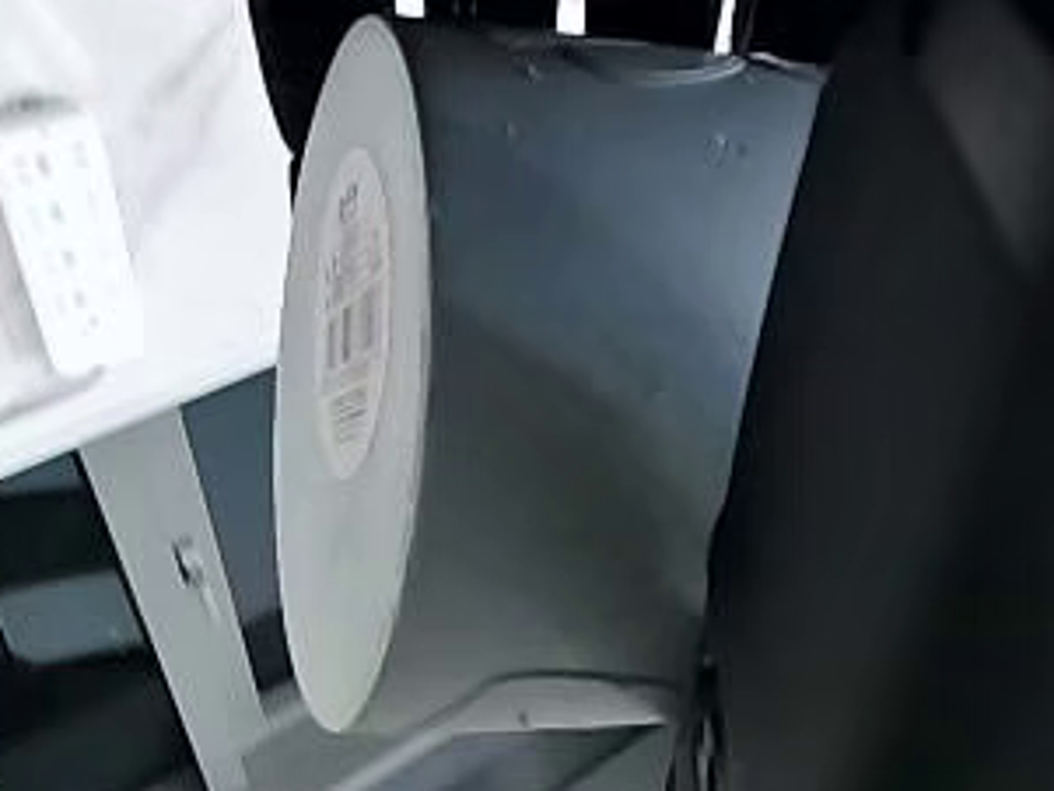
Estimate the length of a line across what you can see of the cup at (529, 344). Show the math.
Real size: about 5.3 cm
Edge pixels: (483, 694), (571, 38)
Size in pixels = sqrt((571 - 483)^2 + (694 - 38)^2) = 662 px
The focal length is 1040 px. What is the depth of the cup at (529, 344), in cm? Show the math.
Distance = focal length * real size / size in pixels = 1040 * 5.3 / 662 = 8.3 cm
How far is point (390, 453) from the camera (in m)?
0.081
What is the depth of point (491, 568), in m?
0.078
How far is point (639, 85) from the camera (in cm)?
8.8
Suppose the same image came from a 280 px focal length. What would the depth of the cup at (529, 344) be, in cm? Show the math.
Distance = focal length * real size / size in pixels = 280 * 5.3 / 662 = 2.2 cm
